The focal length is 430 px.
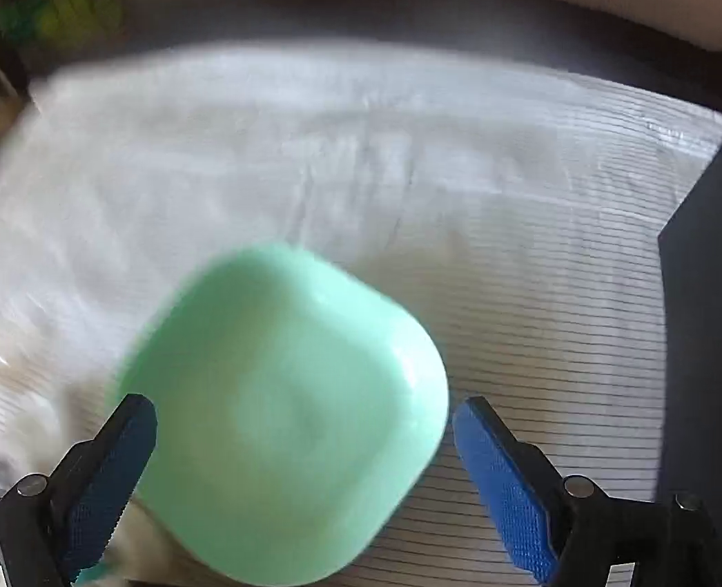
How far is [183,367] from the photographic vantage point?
0.568ft

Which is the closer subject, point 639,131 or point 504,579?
point 504,579

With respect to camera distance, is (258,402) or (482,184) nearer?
(258,402)

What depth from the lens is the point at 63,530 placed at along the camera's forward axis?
2.09 inches

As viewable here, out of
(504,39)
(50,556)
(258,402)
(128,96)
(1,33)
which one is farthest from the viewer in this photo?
(1,33)

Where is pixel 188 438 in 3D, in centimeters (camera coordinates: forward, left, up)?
(16.7, 7.4, -6.4)

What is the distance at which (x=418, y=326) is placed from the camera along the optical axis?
159mm

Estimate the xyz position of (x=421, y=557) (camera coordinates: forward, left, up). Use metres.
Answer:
(0.146, -0.027, -0.105)

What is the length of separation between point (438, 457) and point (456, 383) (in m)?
0.032

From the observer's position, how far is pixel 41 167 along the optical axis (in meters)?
0.267

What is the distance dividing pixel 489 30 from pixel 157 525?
78.2 cm

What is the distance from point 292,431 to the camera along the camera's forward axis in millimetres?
173

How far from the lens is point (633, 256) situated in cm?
19.3

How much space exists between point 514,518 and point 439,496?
8.7cm

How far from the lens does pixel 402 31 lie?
2.137 feet

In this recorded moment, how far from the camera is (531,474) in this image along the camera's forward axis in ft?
0.258

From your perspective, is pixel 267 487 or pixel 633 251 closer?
pixel 267 487

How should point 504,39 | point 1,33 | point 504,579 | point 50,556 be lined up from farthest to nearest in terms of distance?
point 1,33 → point 504,39 → point 504,579 → point 50,556

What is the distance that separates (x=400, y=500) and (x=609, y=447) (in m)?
0.097

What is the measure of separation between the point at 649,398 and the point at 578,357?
1.74 inches

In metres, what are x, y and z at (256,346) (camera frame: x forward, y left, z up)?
(0.187, 0.047, -0.024)

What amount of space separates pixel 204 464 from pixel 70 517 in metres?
0.115

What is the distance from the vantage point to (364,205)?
218mm
